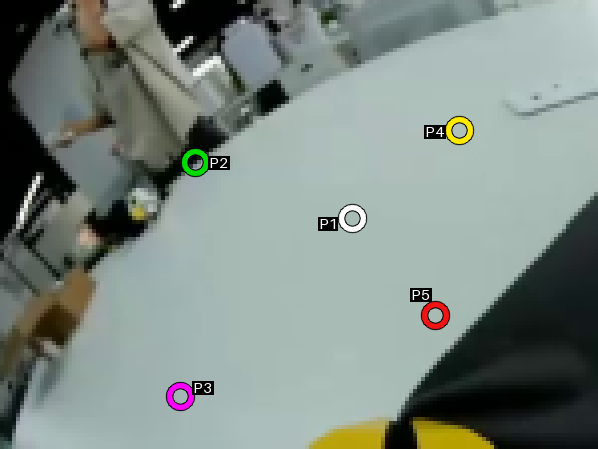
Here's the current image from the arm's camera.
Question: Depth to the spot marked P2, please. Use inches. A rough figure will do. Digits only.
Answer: 47

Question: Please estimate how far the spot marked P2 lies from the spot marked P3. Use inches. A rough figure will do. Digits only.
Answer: 41

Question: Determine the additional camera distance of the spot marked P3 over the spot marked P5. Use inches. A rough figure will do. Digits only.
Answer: 4

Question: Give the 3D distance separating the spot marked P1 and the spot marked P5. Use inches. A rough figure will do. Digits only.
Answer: 5

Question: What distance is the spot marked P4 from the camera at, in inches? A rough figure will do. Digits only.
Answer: 12

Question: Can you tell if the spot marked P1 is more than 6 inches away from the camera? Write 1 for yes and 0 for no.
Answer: 1

